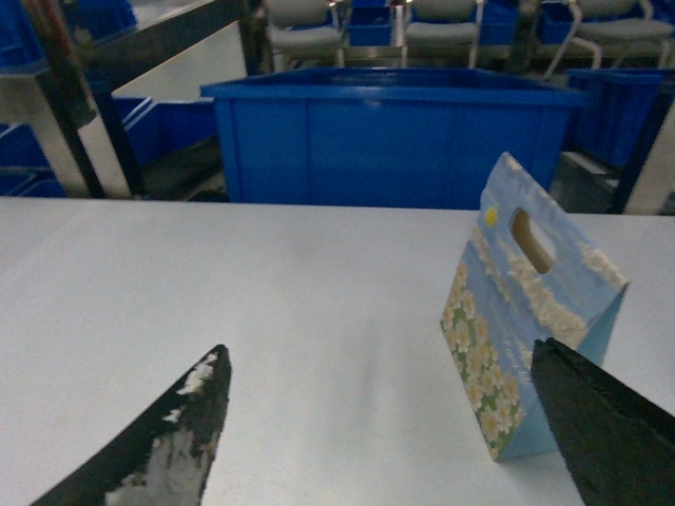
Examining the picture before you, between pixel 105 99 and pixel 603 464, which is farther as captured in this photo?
pixel 105 99

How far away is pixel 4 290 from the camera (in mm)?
418

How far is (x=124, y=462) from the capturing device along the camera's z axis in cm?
6.4

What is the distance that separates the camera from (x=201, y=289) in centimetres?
41.3

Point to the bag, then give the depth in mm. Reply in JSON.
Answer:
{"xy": [526, 315], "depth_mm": 233}

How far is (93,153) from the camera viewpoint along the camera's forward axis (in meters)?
0.534

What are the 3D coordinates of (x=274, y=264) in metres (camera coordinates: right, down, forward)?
(-0.075, 0.001, 0.442)

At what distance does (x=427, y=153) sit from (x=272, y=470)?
0.416 metres

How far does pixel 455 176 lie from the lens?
554mm

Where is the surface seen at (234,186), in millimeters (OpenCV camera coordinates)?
(-160, -110, 605)

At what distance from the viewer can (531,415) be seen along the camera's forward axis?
0.237m

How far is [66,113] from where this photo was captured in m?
0.526

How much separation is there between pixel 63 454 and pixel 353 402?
7.81 inches

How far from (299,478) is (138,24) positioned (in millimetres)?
777

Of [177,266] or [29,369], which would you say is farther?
[177,266]

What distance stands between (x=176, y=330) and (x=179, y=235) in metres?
0.153

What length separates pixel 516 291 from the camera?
9.59 inches

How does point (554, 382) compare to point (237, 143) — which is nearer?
point (554, 382)
